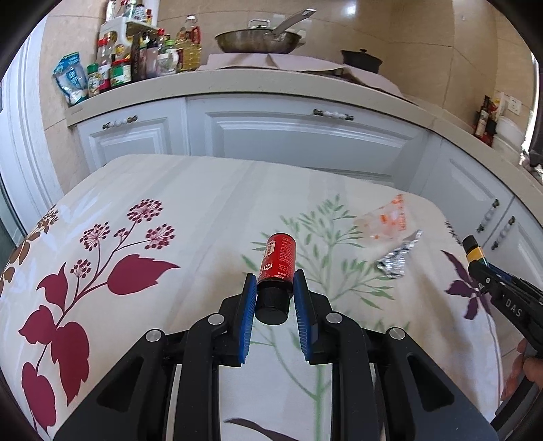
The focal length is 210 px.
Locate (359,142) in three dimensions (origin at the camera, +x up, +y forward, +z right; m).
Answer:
(0.265, 0.569, 0.266)

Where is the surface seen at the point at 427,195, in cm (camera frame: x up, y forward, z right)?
(12.1, 61.8, 57.4)

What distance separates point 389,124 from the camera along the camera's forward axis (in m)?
0.527

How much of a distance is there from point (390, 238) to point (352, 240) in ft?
0.198

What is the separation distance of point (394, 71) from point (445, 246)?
106.9cm

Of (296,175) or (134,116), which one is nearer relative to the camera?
(296,175)

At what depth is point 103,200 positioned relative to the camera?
0.864ft

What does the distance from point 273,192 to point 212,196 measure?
8.9cm

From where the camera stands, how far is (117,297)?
0.152m

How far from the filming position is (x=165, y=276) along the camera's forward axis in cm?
18.0

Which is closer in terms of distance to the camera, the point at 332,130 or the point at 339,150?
the point at 332,130

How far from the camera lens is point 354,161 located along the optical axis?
617 mm

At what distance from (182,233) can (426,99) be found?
1041mm

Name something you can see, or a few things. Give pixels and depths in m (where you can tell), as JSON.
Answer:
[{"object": "pale countertop", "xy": [238, 86], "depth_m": 0.413}, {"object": "metal pan", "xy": [261, 39]}, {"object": "small red bottle", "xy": [276, 263], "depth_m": 0.128}, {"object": "floral tablecloth", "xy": [190, 210], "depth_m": 0.258}, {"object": "dark lidded pot", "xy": [361, 60], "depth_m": 0.575}]

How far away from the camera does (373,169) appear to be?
2.118 ft

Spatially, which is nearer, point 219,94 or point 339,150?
point 219,94

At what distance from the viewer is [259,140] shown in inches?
21.11

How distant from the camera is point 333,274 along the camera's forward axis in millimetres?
202
